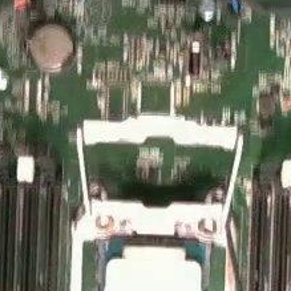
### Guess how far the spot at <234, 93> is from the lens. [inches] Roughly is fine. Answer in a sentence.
The spot at <234, 93> lies at roughly 10 in from the camera.

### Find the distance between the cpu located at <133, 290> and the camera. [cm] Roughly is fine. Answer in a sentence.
The cpu located at <133, 290> is at a depth of 24 cm.

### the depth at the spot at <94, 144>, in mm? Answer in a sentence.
The estimated depth of the spot at <94, 144> from the camera is 244 mm.

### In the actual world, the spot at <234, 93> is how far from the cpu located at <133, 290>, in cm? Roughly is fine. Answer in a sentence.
Measured point to point, the spot at <234, 93> and the cpu located at <133, 290> are 10 cm apart.

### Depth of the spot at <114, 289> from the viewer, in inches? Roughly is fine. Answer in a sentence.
The range from the camera to the spot at <114, 289> is 9 in.

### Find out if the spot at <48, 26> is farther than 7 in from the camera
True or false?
true

